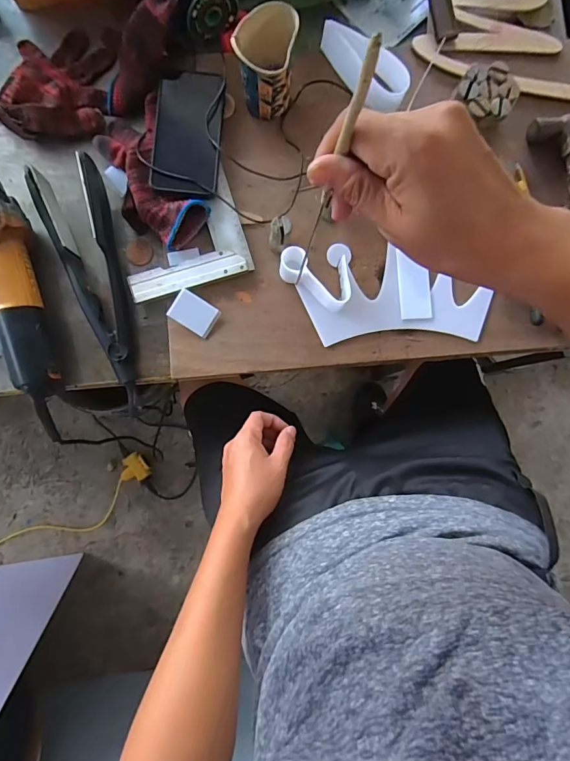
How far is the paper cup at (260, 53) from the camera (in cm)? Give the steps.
Edge pixels: (272, 0), (256, 118)
Actual span across the view ~ 14.1 cm
Span in pixels = sqrt((272 - 256)**2 + (118 - 0)**2) = 119 px
Focal length ~ 420 px
Depth = focal length * actual span / span in pixels = 420 * 14.1 / 119 = 49.8 cm
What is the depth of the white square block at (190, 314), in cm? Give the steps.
Edge pixels: (173, 300), (214, 326)
Actual span across the view ~ 5.9 cm
Span in pixels = sqrt((214 - 173)**2 + (326 - 300)**2) = 49 px
Depth = focal length * actual span / span in pixels = 420 * 5.9 / 49 = 50.6 cm
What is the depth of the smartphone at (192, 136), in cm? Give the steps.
Edge pixels: (194, 72), (184, 196)
Actual span across the view ~ 15.3 cm
Span in pixels = sqrt((194 - 184)**2 + (196 - 72)**2) = 124 px
Depth = focal length * actual span / span in pixels = 420 * 15.3 / 124 = 51.8 cm
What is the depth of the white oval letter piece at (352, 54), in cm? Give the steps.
Edge pixels: (323, 25), (402, 102)
Actual span across the view ~ 14.0 cm
Span in pixels = sqrt((402 - 323)**2 + (102 - 25)**2) = 110 px
Depth = focal length * actual span / span in pixels = 420 * 14.0 / 110 = 53.5 cm
